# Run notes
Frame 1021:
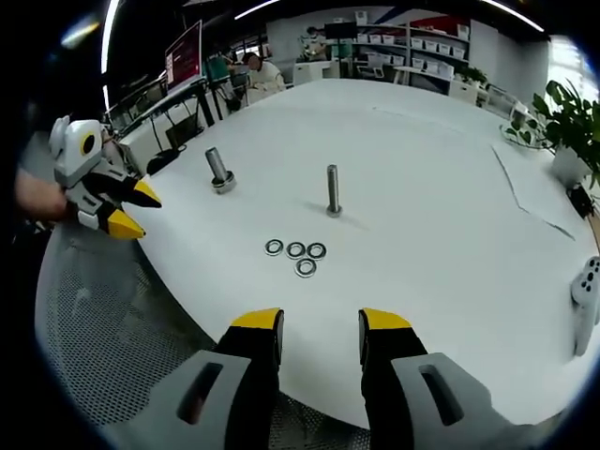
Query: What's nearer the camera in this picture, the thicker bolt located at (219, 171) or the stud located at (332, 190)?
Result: the stud
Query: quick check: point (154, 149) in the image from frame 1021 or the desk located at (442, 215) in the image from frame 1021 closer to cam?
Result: the desk located at (442, 215) in the image from frame 1021
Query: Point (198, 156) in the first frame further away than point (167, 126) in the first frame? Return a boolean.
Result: false
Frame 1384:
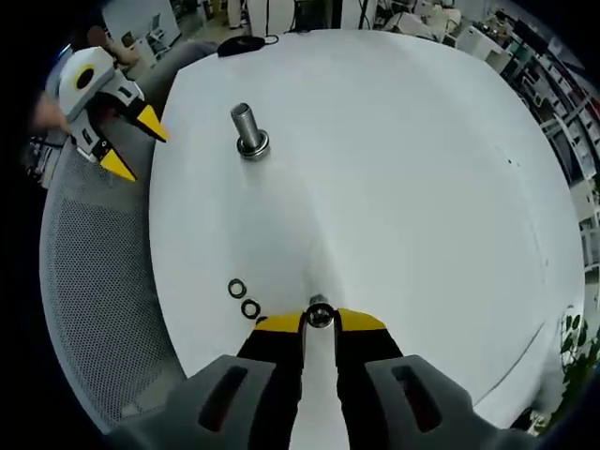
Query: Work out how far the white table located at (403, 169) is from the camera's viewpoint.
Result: roughly 206 mm
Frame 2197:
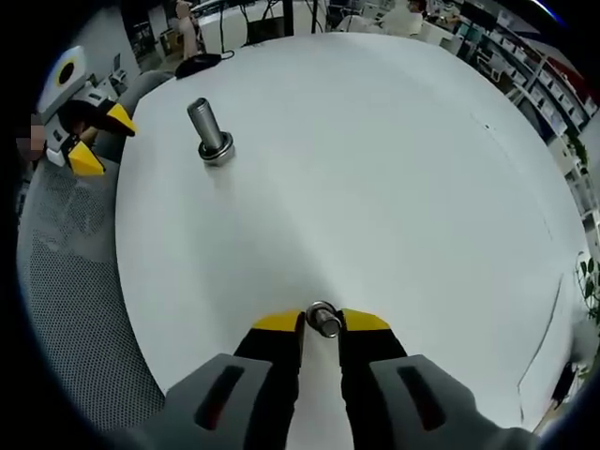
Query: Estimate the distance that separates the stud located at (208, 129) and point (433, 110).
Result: roughly 303 mm
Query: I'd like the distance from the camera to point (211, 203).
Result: roughly 158 mm
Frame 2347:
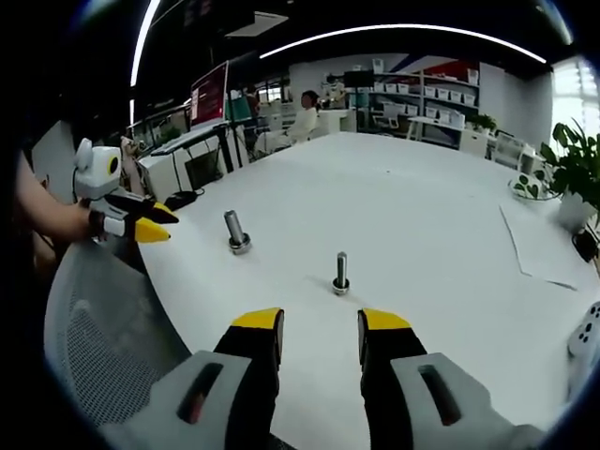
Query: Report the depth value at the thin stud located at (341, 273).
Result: roughly 204 mm
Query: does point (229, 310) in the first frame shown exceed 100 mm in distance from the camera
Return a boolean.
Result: true
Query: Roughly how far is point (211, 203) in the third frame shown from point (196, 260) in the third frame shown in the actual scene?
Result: roughly 51 mm
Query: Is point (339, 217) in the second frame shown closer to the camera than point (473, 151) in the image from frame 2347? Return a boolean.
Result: true
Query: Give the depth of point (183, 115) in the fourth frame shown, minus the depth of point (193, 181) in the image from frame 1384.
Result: 3781 mm
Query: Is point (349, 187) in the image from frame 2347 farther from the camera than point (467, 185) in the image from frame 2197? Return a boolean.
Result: true
